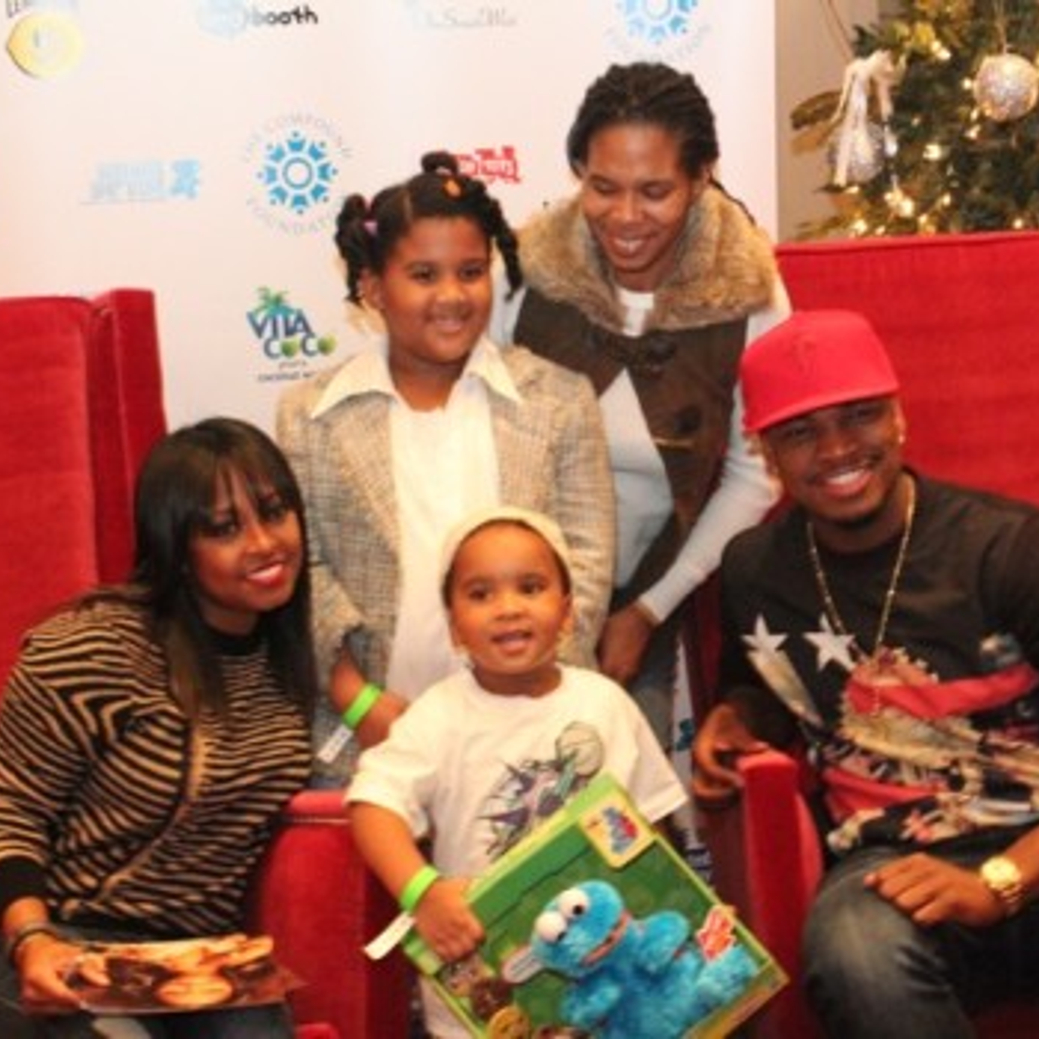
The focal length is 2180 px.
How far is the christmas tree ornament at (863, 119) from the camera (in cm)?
413.3
